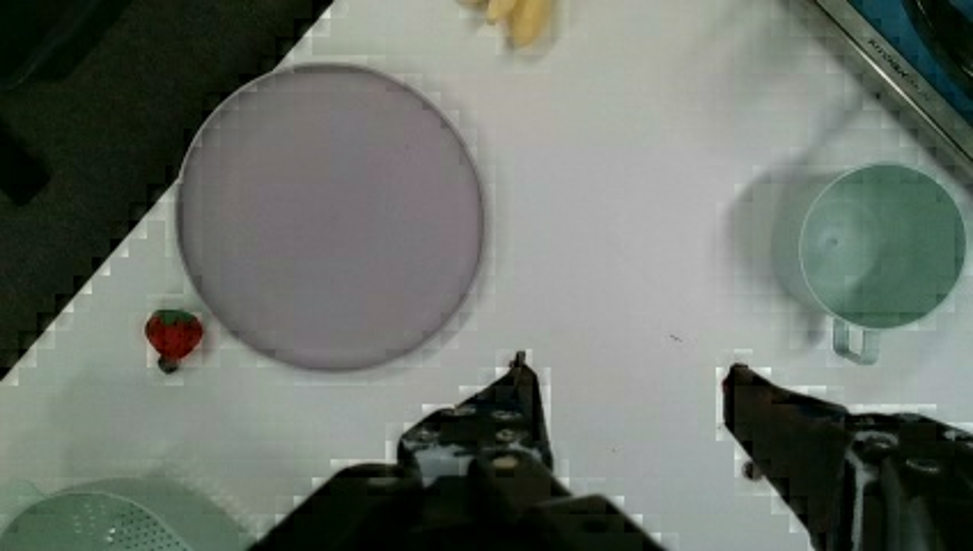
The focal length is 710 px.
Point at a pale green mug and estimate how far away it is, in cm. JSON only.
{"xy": [880, 244], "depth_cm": 52.7}
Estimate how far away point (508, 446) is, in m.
0.117
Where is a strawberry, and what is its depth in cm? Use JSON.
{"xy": [173, 336], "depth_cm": 51.9}
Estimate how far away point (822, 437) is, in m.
0.136
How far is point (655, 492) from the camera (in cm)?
52.7
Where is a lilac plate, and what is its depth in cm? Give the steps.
Location: (331, 214)
Opposite edges: (177, 218), (483, 218)
Span in pixels = 483 - 177 = 306 px
True span ≈ 21.9 cm
Distance = focal length * true span / span in pixels = 710 * 21.9 / 306 = 50.8 cm
